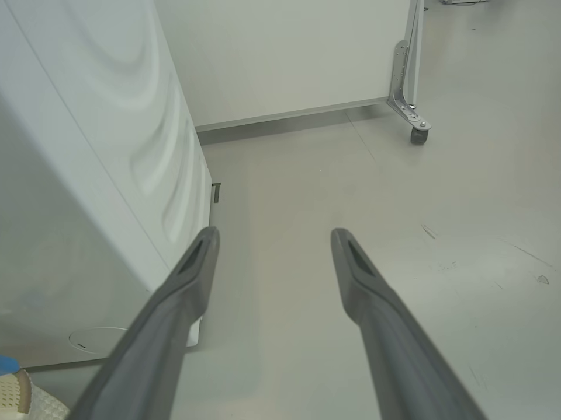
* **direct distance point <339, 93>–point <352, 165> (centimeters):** 24.9
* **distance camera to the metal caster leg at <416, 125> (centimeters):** 84.1
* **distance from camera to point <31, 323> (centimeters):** 32.1
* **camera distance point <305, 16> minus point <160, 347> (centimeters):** 71.1
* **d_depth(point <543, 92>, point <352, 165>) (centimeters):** 22.6
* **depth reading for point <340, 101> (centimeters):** 93.5
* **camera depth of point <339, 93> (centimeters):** 91.7
